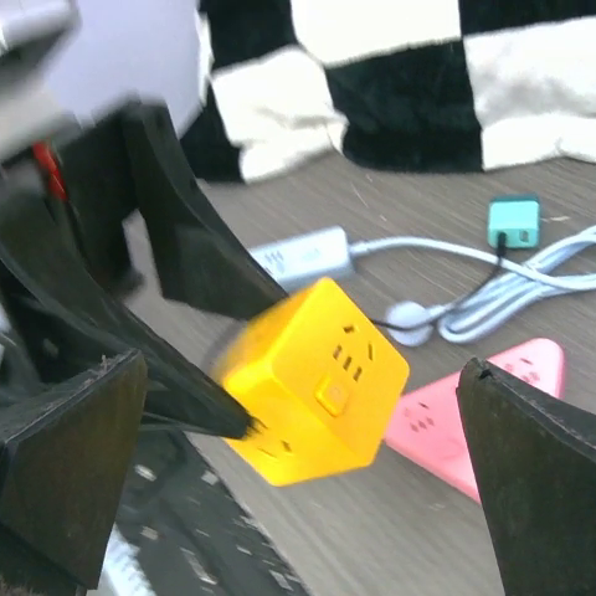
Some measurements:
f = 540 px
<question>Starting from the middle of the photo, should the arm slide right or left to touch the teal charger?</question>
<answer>right</answer>
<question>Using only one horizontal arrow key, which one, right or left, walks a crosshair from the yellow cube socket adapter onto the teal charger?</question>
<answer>right</answer>
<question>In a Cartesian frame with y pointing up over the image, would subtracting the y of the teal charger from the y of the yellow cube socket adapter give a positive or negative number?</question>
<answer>negative</answer>
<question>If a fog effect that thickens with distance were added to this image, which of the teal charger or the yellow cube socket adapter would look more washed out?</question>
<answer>the teal charger</answer>
